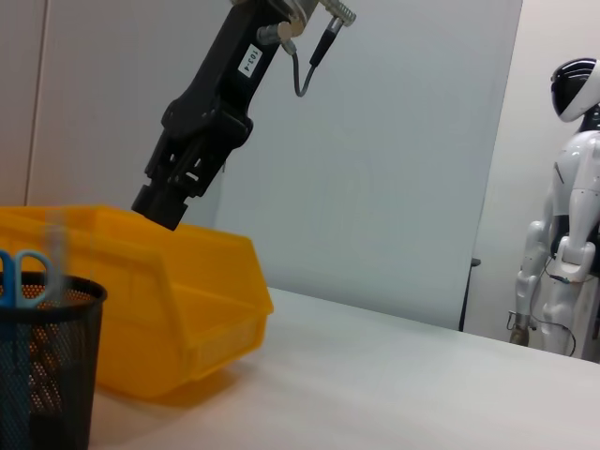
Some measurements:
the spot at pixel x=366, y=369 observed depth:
23 inches
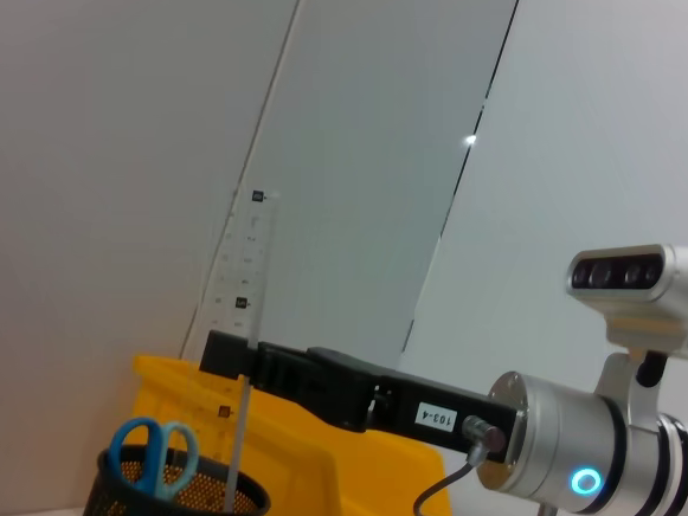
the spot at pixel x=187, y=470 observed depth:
14 inches
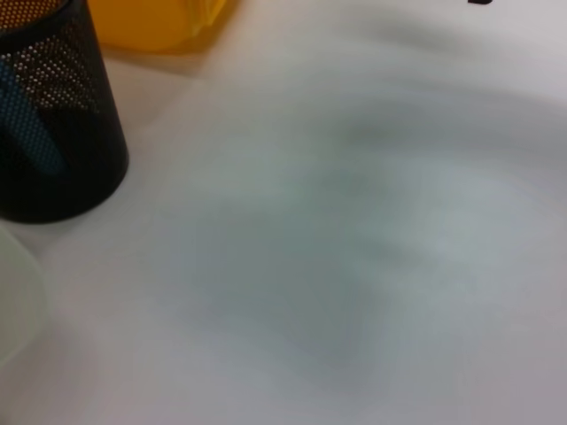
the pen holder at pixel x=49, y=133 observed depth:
9 inches
